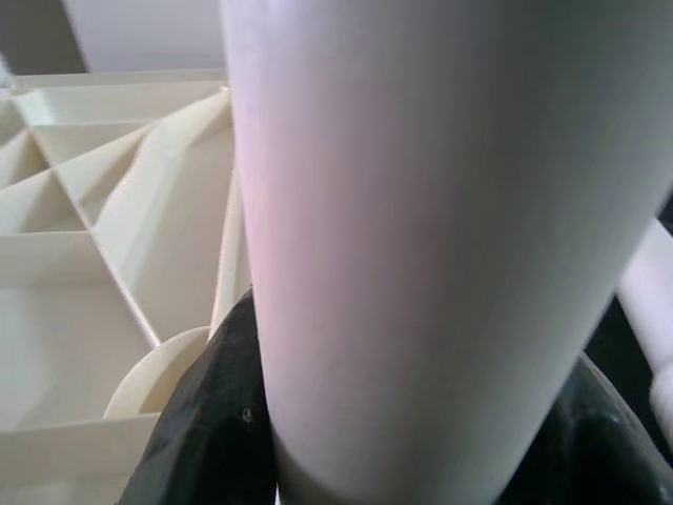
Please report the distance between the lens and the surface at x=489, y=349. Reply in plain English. About 2.1 inches.
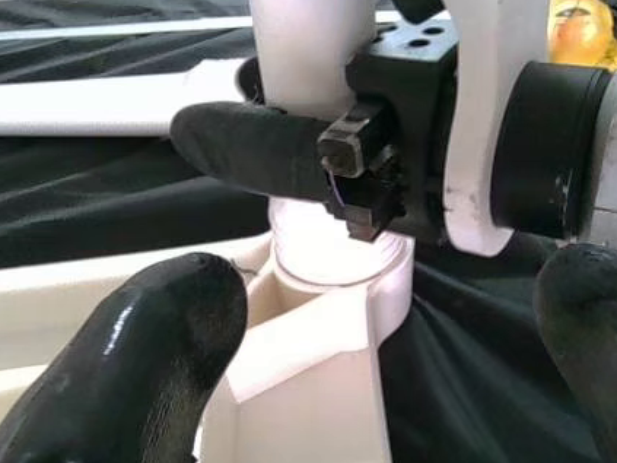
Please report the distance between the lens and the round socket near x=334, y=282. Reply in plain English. About 9.2 inches.
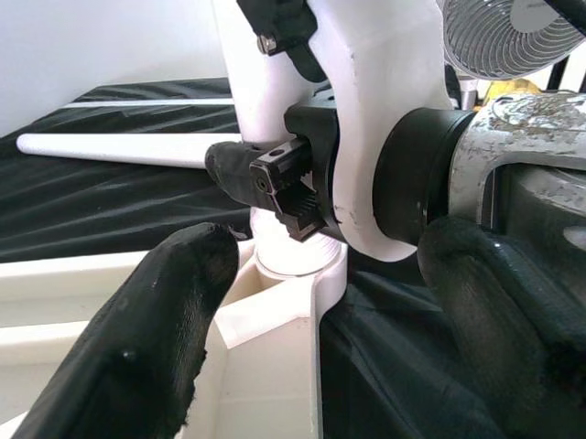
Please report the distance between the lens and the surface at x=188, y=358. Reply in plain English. About 2.6 inches.
